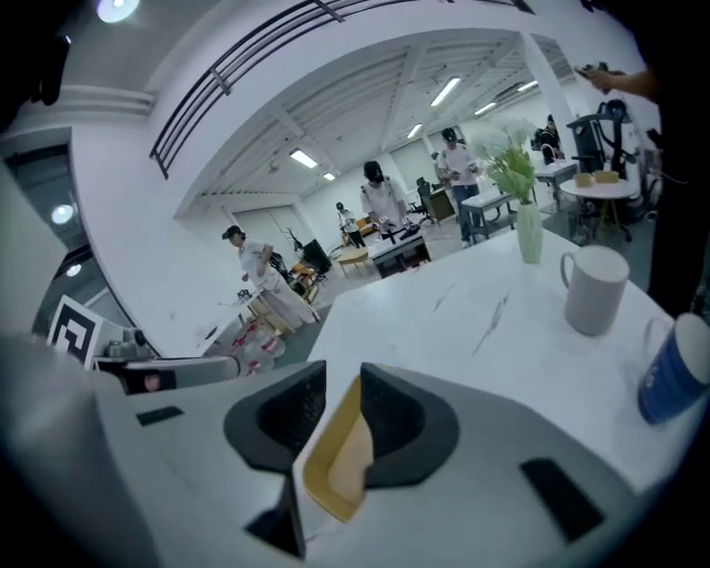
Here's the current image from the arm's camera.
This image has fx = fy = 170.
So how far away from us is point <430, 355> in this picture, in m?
Approximately 0.242 m.
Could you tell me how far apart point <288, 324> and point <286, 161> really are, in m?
Roughly 3.202 m in a straight line.
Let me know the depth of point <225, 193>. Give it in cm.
265.0 cm.
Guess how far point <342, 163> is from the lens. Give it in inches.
Roughly 182.8 in from the viewpoint.
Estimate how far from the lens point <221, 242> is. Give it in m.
It's about 2.394 m away.
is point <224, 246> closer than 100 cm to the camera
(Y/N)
N.
